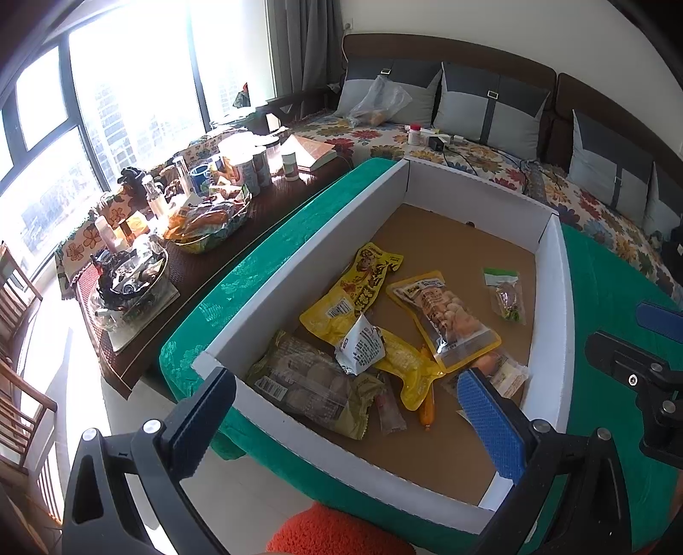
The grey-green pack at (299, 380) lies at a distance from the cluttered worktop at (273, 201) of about 58.0 centimeters.
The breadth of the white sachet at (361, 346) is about 4.8 centimeters.
